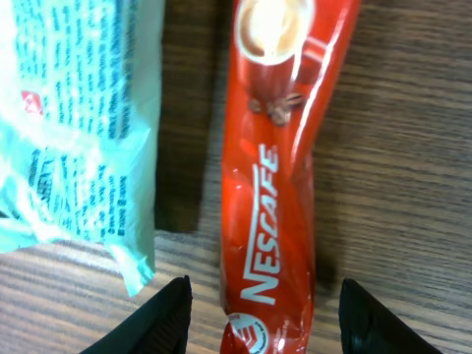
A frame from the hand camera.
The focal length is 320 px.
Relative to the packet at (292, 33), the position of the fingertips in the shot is lower.
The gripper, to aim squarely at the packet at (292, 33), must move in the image up.
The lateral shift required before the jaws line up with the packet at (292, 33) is 0.2 inches right.
